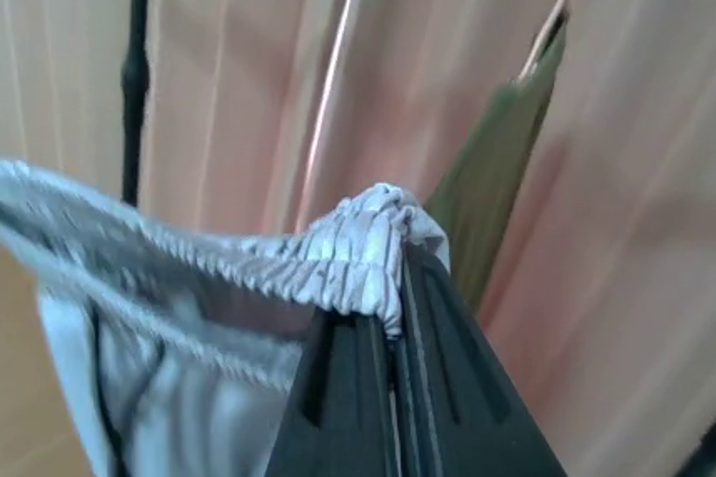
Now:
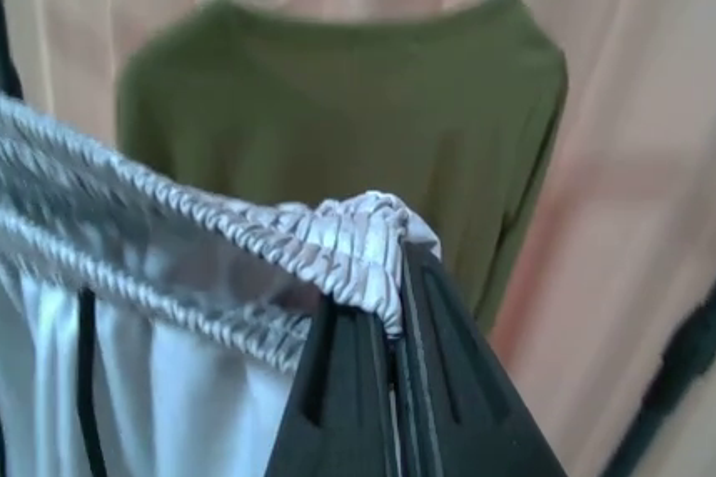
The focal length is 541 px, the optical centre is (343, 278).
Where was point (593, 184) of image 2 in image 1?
[676, 223]
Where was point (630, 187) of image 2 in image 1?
[713, 231]
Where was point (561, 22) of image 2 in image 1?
[666, 62]
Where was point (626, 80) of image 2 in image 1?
out of view
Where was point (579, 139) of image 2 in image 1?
[668, 178]
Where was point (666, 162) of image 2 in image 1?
out of view
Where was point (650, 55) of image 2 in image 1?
out of view
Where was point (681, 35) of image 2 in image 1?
out of view
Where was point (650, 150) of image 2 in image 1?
out of view
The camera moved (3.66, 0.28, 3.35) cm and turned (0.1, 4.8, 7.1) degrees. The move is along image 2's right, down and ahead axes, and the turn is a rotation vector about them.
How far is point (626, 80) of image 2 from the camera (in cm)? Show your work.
Match in image 1: out of view, so can't triangulate
Depth by eye: about 59.4 cm
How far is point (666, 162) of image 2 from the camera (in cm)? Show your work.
Match in image 1: out of view, so can't triangulate
Depth by eye: about 62.2 cm
